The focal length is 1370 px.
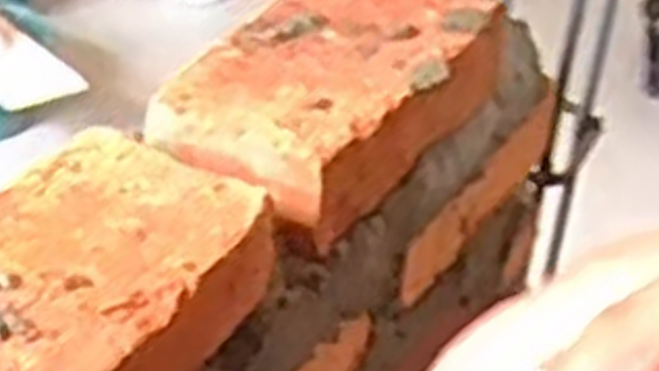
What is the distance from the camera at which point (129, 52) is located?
2.762 m

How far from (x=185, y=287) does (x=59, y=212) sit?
0.050 m

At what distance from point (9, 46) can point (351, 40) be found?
186.5cm

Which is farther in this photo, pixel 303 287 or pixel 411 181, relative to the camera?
pixel 411 181

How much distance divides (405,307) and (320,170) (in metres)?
0.121

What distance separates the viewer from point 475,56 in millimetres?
549

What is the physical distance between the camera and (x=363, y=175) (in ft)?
1.597

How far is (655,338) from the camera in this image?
257mm

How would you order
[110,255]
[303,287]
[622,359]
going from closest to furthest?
[622,359] < [110,255] < [303,287]

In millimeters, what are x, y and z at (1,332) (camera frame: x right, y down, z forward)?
(-90, 40, 375)

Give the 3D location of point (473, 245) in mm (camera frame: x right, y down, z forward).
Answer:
(65, 27, 617)

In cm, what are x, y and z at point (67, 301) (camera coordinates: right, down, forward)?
(-7.5, 3.3, 39.1)

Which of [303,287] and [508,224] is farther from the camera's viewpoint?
[508,224]

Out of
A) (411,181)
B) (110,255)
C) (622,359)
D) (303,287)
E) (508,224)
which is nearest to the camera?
(622,359)

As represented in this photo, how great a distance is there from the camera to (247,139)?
46.9cm

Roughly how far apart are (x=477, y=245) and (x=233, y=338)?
0.200 metres

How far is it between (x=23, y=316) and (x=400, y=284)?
0.207 meters

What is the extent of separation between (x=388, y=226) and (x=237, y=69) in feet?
0.271

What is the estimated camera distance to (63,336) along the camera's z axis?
1.236 ft

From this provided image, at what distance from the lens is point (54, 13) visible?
274.0cm

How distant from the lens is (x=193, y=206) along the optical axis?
43.1 cm

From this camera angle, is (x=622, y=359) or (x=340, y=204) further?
(x=340, y=204)

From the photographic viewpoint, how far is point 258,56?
51.2 cm
